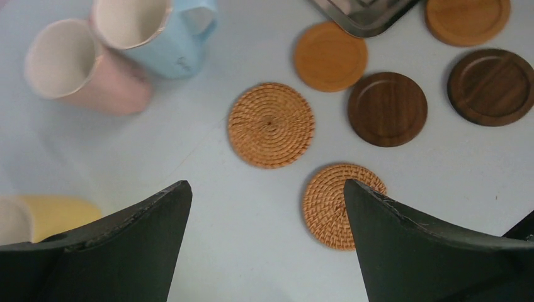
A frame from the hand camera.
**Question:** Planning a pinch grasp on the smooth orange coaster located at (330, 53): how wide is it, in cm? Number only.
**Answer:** 9.1

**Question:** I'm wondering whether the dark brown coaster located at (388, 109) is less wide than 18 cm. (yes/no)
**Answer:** yes

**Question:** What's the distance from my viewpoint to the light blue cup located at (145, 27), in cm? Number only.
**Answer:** 30.1

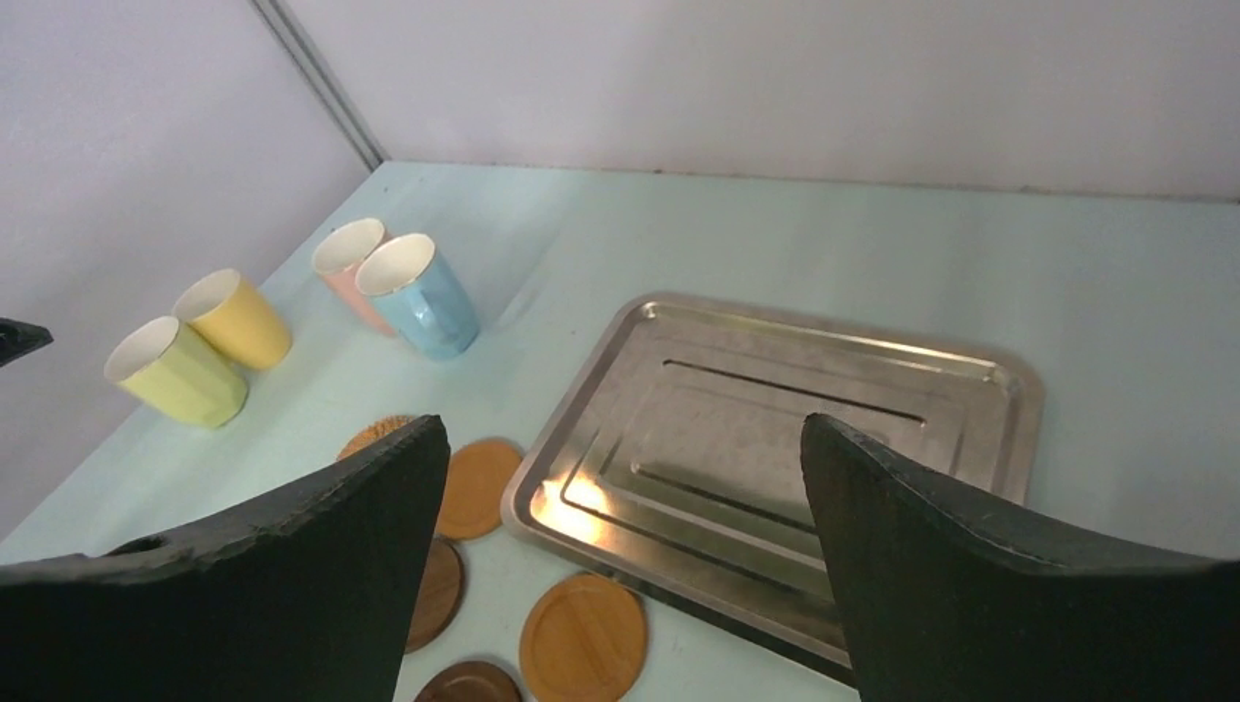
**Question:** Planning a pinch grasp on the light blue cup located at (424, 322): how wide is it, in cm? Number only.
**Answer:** 7.6

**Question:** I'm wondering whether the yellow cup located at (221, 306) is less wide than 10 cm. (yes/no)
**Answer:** yes

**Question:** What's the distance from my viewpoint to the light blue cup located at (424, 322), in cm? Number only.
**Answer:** 59.3

